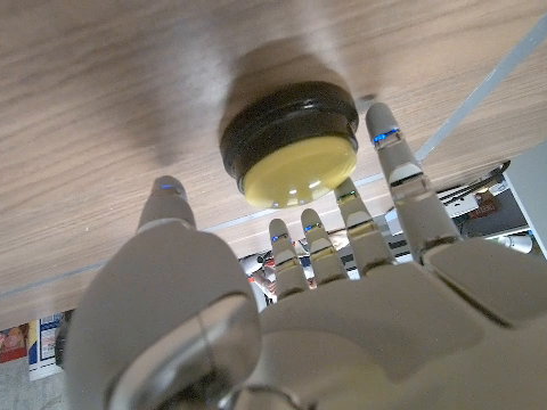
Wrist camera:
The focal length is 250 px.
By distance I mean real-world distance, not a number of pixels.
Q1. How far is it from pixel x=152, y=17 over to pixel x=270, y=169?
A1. About 7.3 centimeters

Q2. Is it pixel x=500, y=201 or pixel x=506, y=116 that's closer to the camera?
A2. Pixel x=506, y=116

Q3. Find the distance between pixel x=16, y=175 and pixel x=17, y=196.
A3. About 2.3 centimeters

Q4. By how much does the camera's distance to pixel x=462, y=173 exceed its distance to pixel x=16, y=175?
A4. About 28.1 centimeters

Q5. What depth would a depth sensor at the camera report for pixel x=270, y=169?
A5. About 13.2 centimeters

